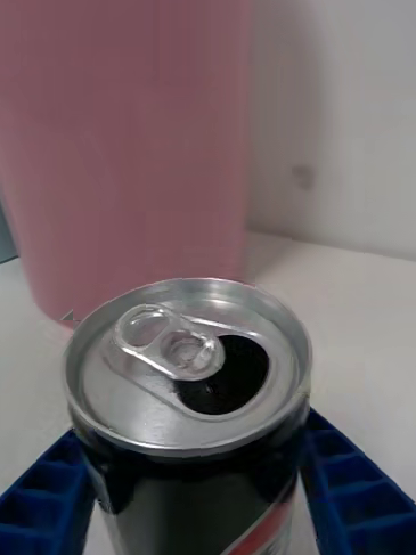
I want to know how far point column 168, row 155 is from point column 9, row 254.
A. 8.5 centimeters
B. 41.3 centimeters
C. 18.8 centimeters
C. 18.8 centimeters
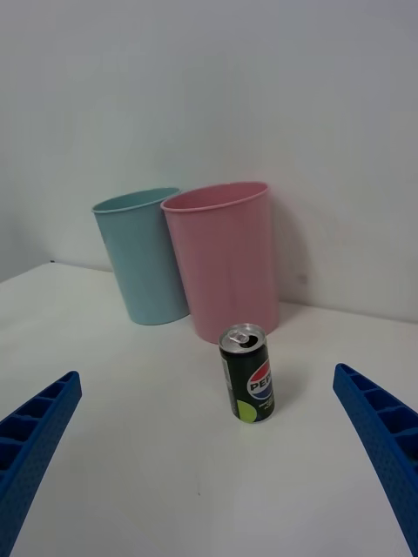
I want to know how far point column 360, row 57 is from the aluminum can at pixel column 248, row 373.
A. 28.3 centimeters
B. 40.0 centimeters
B. 40.0 centimeters
